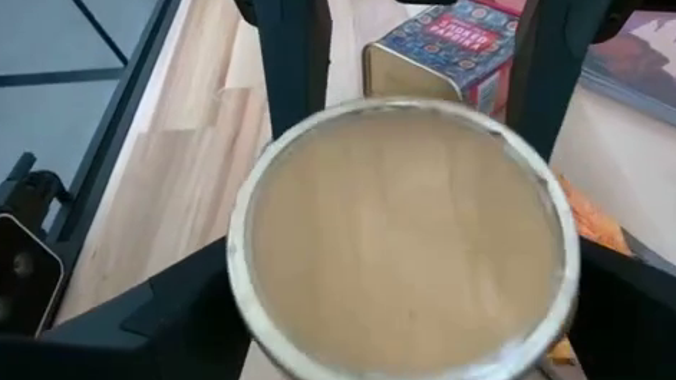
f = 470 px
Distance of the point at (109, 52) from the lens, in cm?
166.8
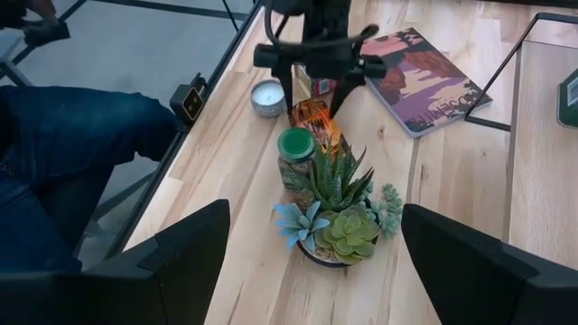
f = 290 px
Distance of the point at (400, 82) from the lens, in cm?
50.4
